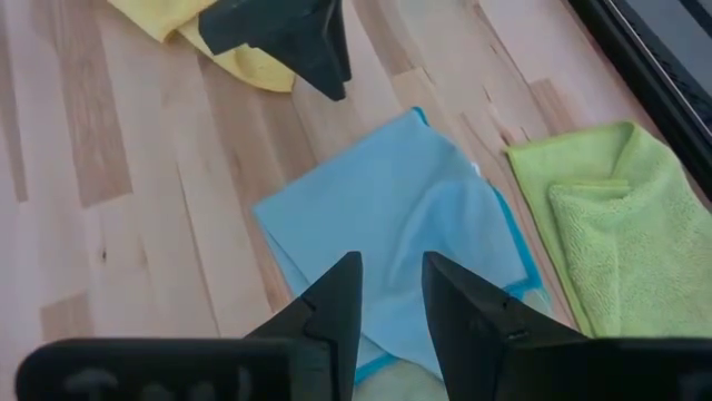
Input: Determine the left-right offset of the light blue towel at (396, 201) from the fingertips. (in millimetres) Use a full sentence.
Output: The left/right displacement of the light blue towel relative to the tool tip is 24 millimetres to the right.
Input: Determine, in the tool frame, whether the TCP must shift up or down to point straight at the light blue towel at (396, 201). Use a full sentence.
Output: To aim directly at the light blue towel at (396, 201), the end effector must shift, in its own frame, down.
